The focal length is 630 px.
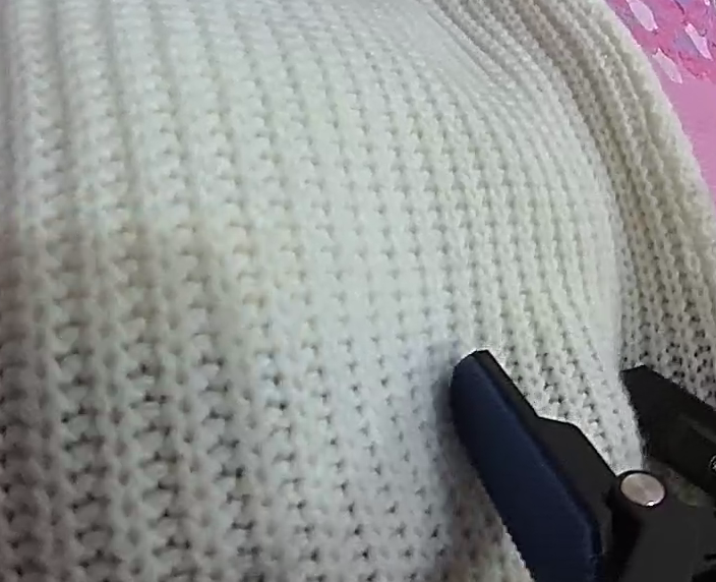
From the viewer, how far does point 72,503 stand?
0.076 meters

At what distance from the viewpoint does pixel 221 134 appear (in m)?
0.100

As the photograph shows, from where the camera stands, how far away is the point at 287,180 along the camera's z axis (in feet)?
0.346

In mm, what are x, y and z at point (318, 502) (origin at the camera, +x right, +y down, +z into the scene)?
(-5, 32, 92)

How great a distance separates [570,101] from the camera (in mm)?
177

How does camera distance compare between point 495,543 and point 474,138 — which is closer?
point 495,543

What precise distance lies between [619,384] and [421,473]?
2.75 inches

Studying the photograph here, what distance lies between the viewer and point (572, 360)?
0.136 m

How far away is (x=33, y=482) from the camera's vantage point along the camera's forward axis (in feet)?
0.247

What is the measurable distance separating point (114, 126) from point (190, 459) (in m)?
0.053

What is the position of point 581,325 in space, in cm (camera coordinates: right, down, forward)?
(5.3, 0.9, 14.2)

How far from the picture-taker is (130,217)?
0.087m

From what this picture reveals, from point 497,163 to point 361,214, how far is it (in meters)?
0.045

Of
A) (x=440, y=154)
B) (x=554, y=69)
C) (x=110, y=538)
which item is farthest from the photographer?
(x=554, y=69)

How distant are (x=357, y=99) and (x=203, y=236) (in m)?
0.049

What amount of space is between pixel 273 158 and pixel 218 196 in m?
0.014

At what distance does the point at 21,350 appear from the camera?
79mm

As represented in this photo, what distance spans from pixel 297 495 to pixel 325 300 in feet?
0.105

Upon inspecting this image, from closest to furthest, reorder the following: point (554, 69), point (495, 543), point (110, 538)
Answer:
point (110, 538)
point (495, 543)
point (554, 69)

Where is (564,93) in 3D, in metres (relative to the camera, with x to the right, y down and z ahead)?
(0.066, -0.057, 0.177)

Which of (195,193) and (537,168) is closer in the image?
(195,193)

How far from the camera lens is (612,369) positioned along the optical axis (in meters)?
0.147

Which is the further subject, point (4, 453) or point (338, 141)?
point (338, 141)
